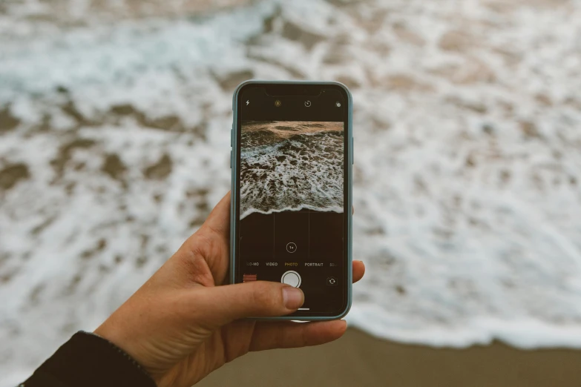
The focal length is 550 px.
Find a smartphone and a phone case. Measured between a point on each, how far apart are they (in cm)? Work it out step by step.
Smartphone: at (294, 192), depth ~ 35.2 cm
Phone case: at (349, 204), depth ~ 35.0 cm
Difference in the image plane ~ 3.6 cm
Depth difference = 35.2 - 35.0 = 0.2 cm
Total distance = sqrt(difference in the image plane**2 + depth difference**2) = sqrt(3.6**2 + 0.2**2) = 3.6 cm
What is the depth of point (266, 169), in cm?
35.2
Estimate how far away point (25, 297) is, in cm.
47.1
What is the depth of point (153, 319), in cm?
30.7
